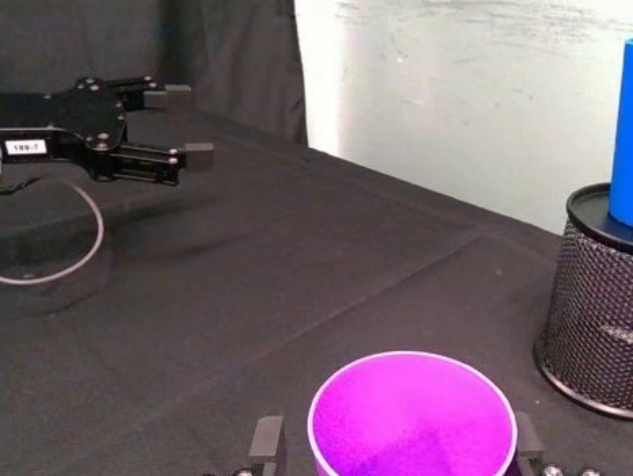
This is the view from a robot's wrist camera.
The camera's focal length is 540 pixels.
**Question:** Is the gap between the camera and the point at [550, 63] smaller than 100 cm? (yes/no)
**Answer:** yes

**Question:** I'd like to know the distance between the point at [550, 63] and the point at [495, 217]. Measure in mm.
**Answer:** Estimated: 343 mm.

